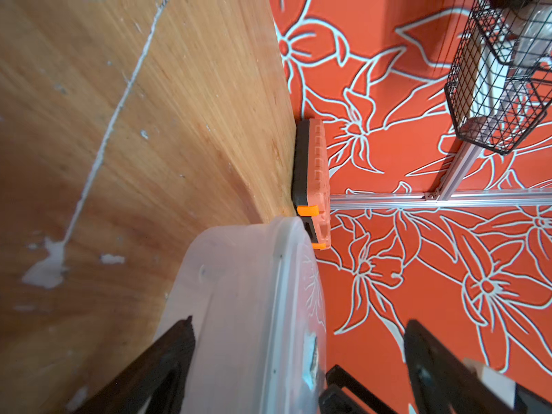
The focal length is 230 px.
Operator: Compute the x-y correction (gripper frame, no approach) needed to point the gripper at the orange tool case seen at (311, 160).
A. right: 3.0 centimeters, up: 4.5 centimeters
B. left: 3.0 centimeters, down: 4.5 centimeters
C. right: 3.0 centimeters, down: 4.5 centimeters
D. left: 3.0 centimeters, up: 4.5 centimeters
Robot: C.
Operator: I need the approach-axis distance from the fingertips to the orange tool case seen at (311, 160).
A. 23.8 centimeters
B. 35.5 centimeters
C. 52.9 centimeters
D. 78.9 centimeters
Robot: B.
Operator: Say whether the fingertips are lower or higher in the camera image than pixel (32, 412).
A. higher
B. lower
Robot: A.
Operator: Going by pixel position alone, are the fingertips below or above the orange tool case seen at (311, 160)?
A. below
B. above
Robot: A.
